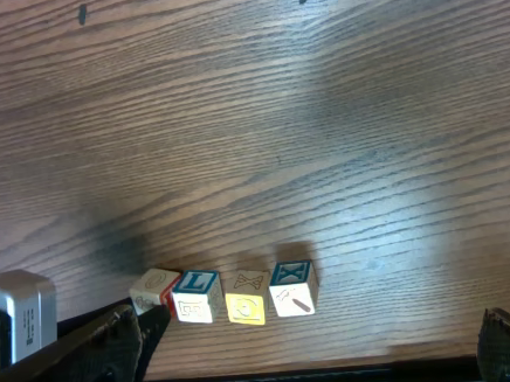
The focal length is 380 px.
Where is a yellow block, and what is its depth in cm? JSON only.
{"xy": [246, 308], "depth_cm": 29.6}
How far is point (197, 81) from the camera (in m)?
0.252
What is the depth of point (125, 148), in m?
0.282
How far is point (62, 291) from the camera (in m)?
0.359
